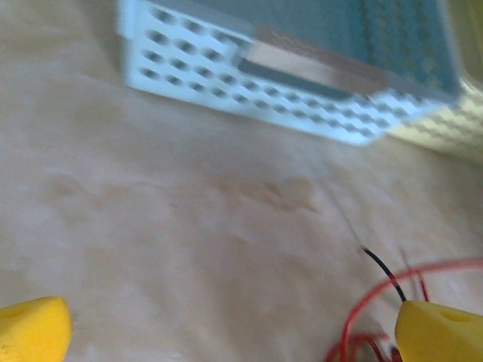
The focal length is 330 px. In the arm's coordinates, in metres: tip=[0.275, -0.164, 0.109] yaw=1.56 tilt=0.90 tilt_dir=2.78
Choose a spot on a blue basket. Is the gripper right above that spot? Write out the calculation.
Blue basket: at (244, 72)
Where the gripper would land: (161, 318)
Gap right in the image: about 0.025 m
Gap up in the image: about 0.131 m
Image right, in the arm's axes = (cos(yaw), sin(yaw)) = (cos(1.56), sin(1.56)) = (0.011, 1.000)
Image up, in the arm's axes = (-sin(yaw), cos(yaw)) = (-1.000, 0.011)
Move = gap right * image right + gap up * image up = 0.025 * (0.011, 1.000) + 0.131 * (-1.000, 0.011) = (-0.131, 0.026) m
New position = tip + move = (0.275, -0.164) + (-0.131, 0.026) = (0.144, -0.138) m
Distance to move = sqrt((-0.131)^2 + 0.026^2) = 0.134 m
Lined up (within 0.02 m)? 0.134 >= 0.02, so no
